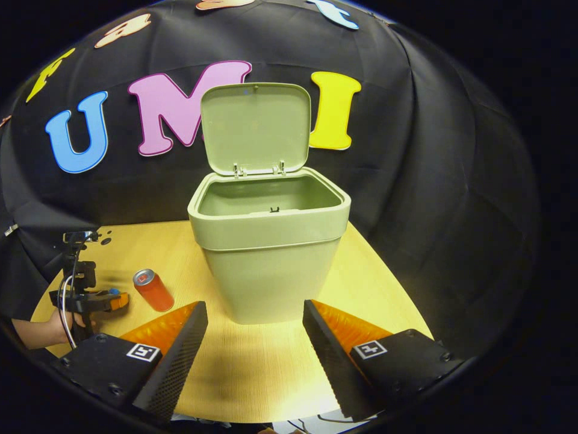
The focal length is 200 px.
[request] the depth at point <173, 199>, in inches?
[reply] 22.6 in.
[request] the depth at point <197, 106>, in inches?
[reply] 15.5 in.
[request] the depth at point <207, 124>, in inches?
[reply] 10.8 in.
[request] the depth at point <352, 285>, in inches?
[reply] 17.4 in.
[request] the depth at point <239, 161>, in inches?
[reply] 13.1 in.
